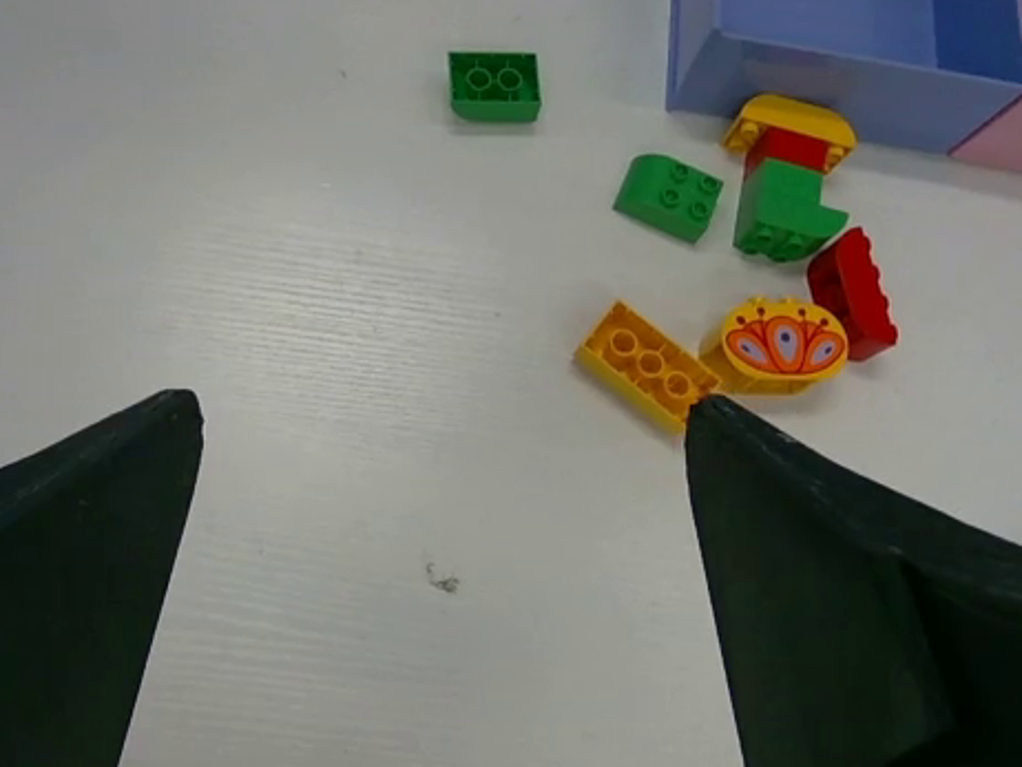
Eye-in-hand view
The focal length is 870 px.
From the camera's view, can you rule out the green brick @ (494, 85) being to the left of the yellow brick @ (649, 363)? no
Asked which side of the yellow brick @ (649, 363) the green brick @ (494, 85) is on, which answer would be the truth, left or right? left
